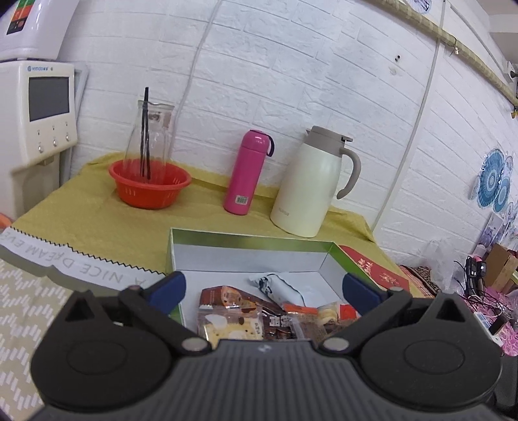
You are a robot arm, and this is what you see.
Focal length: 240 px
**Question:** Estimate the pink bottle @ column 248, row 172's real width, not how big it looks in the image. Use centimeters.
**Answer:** 6.3 cm

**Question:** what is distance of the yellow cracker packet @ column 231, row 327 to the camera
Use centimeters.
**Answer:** 20.2 cm

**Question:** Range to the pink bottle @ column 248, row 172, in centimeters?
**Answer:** 54.2 cm

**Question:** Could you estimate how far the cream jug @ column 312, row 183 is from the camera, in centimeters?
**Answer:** 53.9 cm

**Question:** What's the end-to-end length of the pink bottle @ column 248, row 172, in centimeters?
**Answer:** 20.3 cm

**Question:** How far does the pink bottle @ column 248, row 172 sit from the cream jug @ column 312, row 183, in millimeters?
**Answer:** 149 mm

